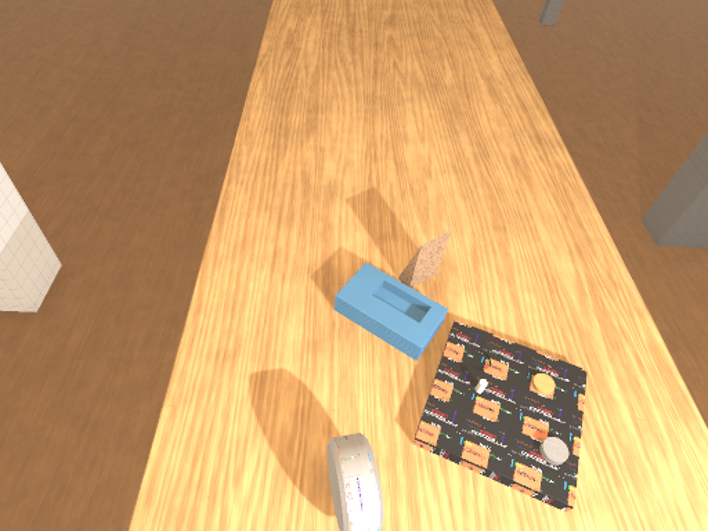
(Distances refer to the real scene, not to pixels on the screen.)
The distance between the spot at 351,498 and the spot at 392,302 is 264 mm.
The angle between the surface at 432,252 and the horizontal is 90°.
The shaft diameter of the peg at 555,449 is 26 mm.
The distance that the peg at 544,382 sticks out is 6 mm.
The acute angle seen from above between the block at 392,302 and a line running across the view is 34°.
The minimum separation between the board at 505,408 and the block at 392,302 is 12 mm.
